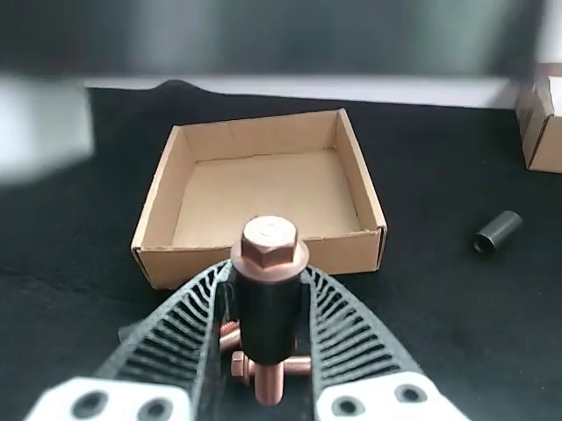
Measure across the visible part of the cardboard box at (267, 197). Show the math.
Physical size: about 15.7 cm
Edge pixels: (143, 208), (373, 188)
Size in pixels = sqrt((373 - 143)^2 + (208 - 188)^2) = 231 px
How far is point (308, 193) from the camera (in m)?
0.331
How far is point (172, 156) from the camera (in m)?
0.331
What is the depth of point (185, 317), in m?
0.101
